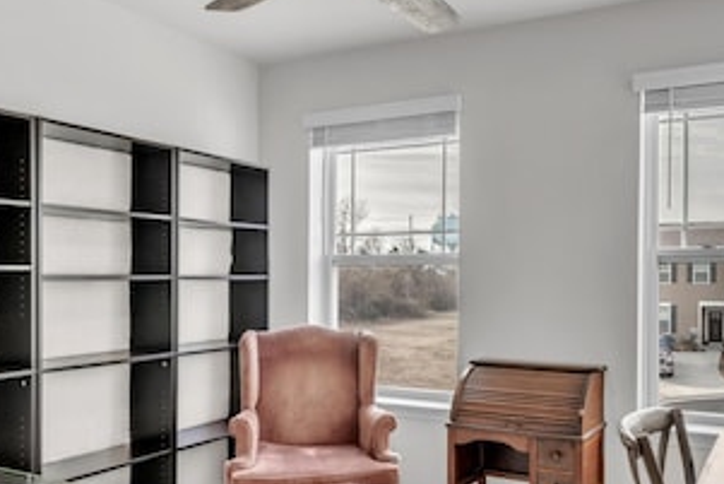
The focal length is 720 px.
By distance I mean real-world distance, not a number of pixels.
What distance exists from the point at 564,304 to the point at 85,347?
2.30 meters

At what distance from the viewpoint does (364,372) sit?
11.5 ft

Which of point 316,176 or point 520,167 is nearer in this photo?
point 520,167

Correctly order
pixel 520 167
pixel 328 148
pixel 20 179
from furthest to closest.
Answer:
pixel 328 148 → pixel 520 167 → pixel 20 179

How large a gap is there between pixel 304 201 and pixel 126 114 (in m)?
1.08

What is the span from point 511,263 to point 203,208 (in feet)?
5.65

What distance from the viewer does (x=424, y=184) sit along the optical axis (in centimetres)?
403

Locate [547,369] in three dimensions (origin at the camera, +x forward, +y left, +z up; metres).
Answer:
(3.23, -0.87, -0.59)

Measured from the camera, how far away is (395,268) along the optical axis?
4.10 metres

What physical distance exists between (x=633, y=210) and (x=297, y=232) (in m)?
1.95

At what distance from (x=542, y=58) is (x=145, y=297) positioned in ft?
7.58

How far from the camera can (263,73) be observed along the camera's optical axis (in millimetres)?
4495

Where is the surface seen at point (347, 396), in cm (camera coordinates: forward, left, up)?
(355, 6, -77)

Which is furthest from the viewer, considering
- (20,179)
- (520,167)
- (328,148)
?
(328,148)

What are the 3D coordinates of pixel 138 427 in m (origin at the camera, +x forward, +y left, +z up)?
(3.61, 1.09, -0.93)

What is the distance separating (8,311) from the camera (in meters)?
3.02

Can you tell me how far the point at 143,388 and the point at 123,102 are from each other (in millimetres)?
1416

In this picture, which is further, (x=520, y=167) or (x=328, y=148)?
(x=328, y=148)

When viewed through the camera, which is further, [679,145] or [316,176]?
[316,176]

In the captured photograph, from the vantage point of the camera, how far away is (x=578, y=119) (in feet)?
11.3

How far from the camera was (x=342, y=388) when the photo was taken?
3552 mm

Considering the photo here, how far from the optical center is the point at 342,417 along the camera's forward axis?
3529mm

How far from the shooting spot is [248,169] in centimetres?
423
